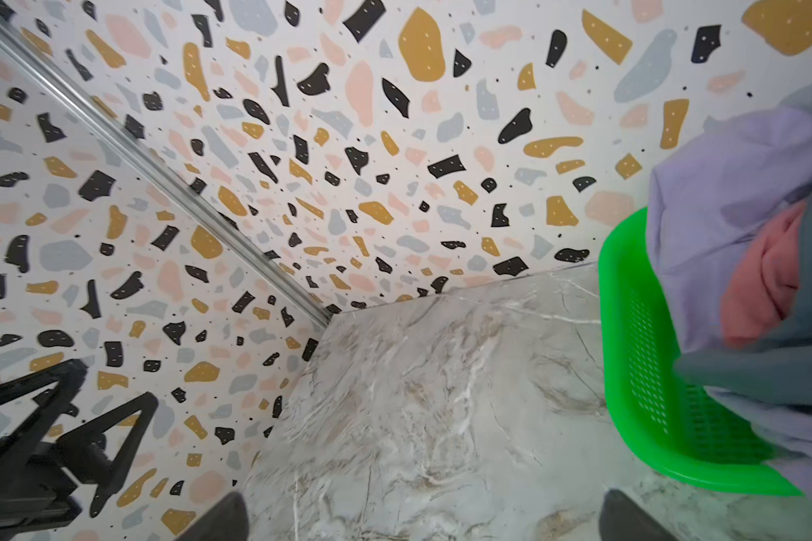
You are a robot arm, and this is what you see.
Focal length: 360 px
Input: Where, left or right, would the cloth at (731,179) be in a top-bottom flipped copy of the picture?
Output: right
Input: To put the basket at (678,429) at the image centre by turning the camera, should the camera turn right or left?
Output: right
